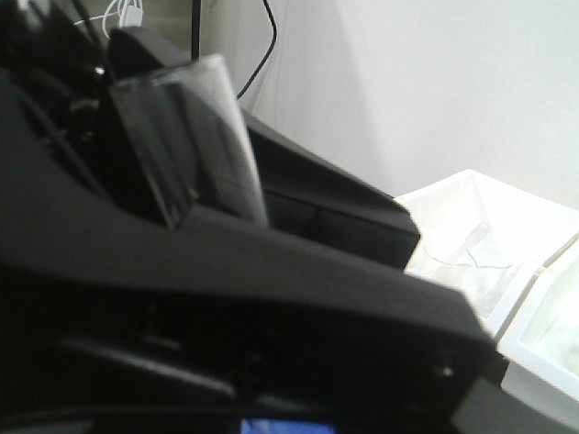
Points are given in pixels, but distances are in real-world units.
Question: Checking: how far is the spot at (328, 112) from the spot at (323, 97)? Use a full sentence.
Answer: The actual distance between the spot at (328, 112) and the spot at (323, 97) is close to 3 cm.

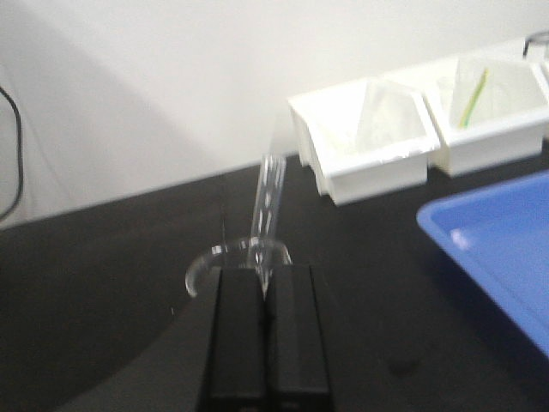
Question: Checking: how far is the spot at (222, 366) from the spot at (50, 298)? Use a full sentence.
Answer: The actual distance between the spot at (222, 366) and the spot at (50, 298) is close to 53 cm.

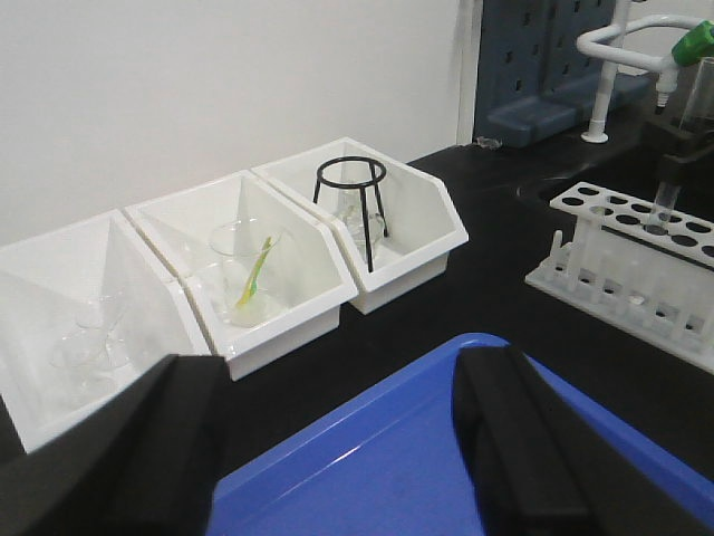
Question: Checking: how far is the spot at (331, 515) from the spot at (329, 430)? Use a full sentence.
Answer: The actual distance between the spot at (331, 515) and the spot at (329, 430) is close to 6 cm.

